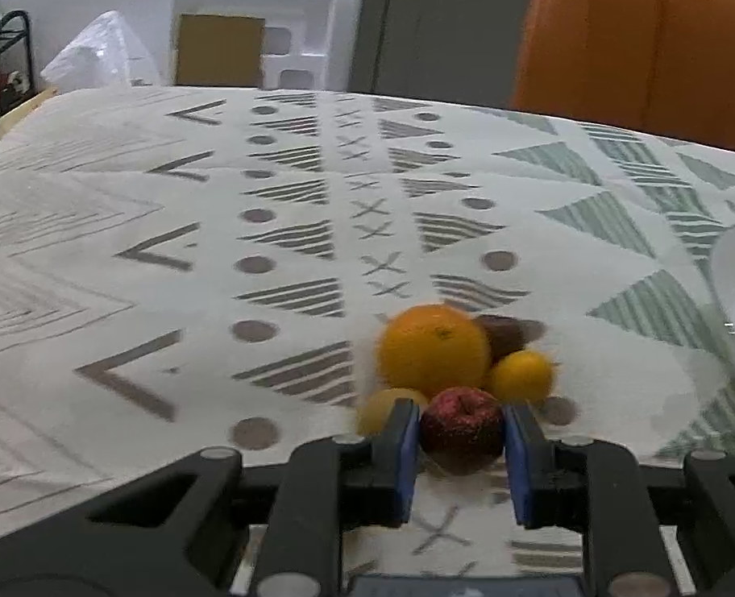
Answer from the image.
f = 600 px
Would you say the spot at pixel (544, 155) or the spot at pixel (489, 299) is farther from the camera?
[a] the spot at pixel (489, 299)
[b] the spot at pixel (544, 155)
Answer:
[b]
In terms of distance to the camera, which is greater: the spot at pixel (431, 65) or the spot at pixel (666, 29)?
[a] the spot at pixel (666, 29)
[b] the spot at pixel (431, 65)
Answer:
[b]
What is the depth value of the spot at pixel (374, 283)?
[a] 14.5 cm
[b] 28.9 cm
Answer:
[b]
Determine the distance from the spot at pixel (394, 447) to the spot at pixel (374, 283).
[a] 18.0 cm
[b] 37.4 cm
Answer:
[a]
